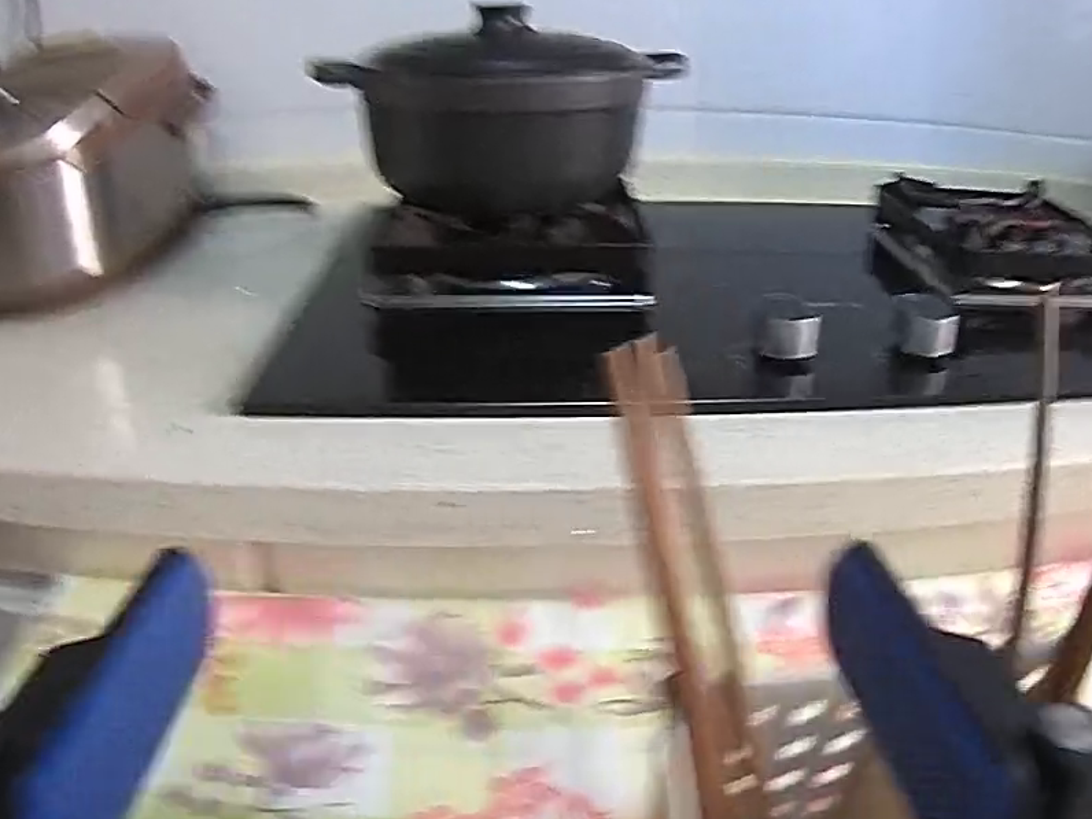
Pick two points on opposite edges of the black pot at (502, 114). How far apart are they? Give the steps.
Actual span ≈ 25.6 cm
Opposite edges: (323, 59), (632, 158)
Apparent span = √((632 − 323)² + (158 − 59)²) = 324 px
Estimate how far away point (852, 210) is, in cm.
86.7
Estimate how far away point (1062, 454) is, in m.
0.425
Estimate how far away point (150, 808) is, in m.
0.330
